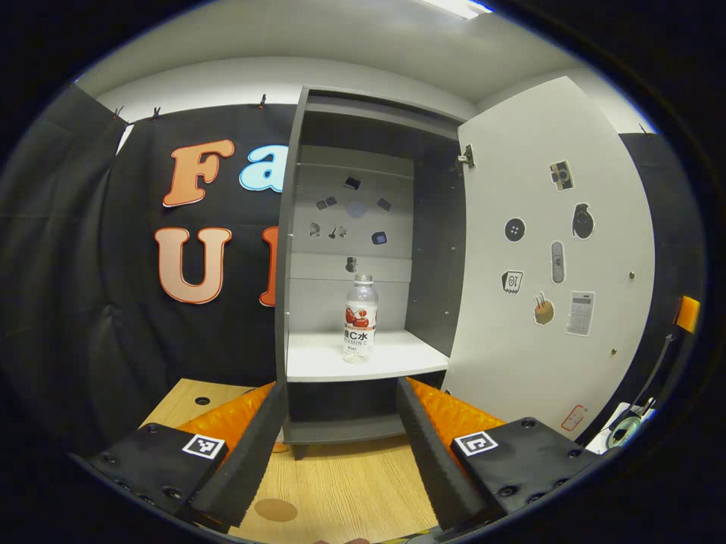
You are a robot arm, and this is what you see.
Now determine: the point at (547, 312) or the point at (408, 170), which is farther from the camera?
The point at (408, 170)
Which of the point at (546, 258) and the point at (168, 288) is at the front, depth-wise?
The point at (546, 258)
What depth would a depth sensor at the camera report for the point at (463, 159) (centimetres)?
44.6 cm
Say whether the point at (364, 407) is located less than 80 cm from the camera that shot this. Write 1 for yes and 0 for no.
1
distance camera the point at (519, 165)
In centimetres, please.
30.6 cm
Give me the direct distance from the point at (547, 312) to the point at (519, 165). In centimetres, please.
26.5 cm
